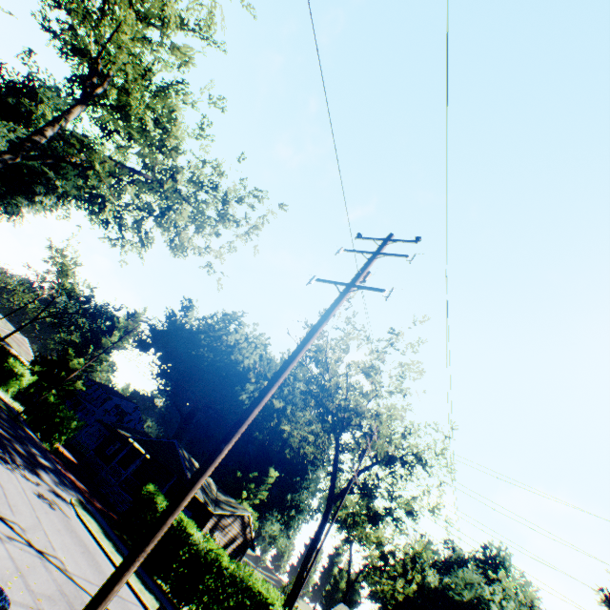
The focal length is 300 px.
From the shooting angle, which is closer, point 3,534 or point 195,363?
point 3,534

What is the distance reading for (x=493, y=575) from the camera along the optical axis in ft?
175

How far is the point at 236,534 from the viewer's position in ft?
108

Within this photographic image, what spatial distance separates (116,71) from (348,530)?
54708 millimetres

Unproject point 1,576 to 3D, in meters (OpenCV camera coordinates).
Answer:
(-7.18, 6.42, 7.22)

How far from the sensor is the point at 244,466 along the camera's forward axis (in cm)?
5334

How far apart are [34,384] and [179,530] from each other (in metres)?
36.5

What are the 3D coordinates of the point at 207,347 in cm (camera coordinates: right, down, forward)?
(-1881, 817, 5872)

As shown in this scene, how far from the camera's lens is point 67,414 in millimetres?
27469

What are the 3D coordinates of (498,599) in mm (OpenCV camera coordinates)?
(25945, 39527, 41000)

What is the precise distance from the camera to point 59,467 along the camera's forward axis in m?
22.6

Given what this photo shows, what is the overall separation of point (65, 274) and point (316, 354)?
4854 cm

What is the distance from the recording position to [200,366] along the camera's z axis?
5516 cm

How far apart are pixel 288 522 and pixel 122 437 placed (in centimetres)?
3825

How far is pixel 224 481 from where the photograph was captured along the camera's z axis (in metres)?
51.9

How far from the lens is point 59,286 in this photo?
177ft

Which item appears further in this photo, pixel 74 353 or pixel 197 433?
pixel 197 433

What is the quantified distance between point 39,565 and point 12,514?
270cm

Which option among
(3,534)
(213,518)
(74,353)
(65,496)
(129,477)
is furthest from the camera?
(74,353)

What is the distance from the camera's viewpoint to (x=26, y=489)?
1343 centimetres

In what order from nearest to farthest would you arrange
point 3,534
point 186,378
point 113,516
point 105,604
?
point 105,604
point 3,534
point 113,516
point 186,378

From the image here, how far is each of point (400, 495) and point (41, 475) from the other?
2979 centimetres

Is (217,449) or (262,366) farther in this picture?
(262,366)
